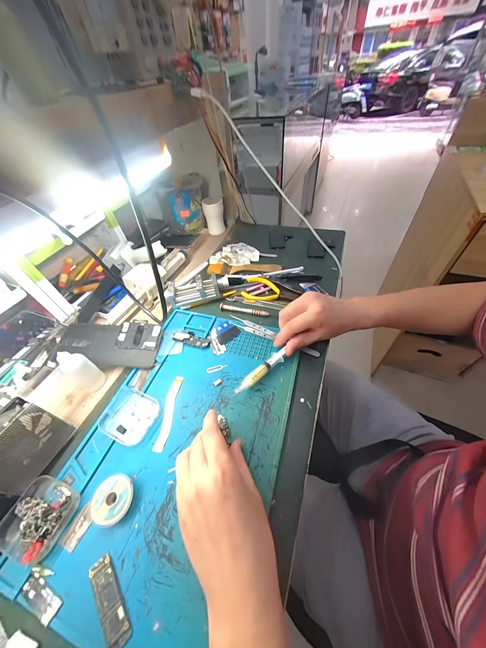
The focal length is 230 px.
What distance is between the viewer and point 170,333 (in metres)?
0.406

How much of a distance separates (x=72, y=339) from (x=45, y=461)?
0.176 m

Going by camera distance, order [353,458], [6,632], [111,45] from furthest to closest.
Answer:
1. [353,458]
2. [111,45]
3. [6,632]

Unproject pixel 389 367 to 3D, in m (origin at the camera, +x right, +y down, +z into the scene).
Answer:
(0.721, 0.213, 1.122)

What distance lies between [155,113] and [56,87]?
19.4cm

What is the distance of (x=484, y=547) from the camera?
8.89 inches

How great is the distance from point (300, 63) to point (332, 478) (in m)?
2.904

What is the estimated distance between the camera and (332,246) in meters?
0.532

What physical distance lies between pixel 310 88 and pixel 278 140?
125.6 centimetres

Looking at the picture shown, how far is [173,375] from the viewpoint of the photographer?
352mm

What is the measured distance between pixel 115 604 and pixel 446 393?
4.317 ft

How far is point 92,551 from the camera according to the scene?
0.230m

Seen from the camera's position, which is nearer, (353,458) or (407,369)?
(353,458)

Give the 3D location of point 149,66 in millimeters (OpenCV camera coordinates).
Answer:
(-134, -371, 328)

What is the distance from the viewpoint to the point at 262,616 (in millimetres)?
155

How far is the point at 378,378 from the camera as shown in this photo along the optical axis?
1.132 meters

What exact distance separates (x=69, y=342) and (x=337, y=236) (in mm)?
611

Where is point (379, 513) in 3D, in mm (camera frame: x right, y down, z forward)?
(215, 298, 358)

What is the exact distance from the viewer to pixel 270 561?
179mm

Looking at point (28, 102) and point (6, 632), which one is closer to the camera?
point (6, 632)

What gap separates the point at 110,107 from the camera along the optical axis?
0.306 m

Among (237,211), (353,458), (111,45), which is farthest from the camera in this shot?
(237,211)
